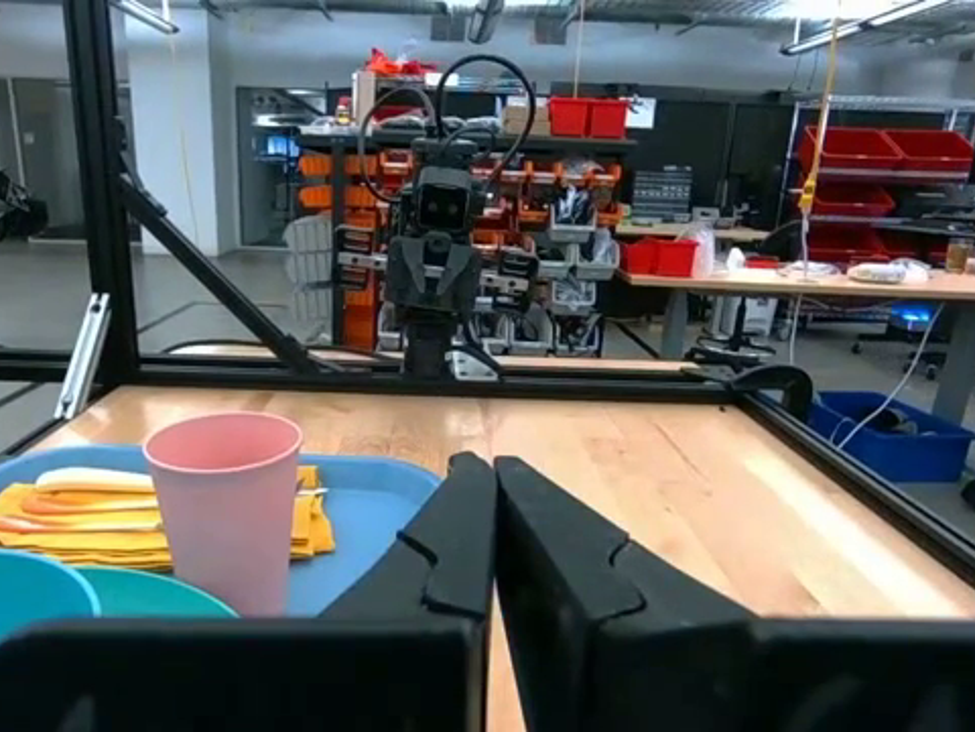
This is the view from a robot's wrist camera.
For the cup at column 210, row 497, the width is 0.068 metres.
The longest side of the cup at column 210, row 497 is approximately 0.103 metres.
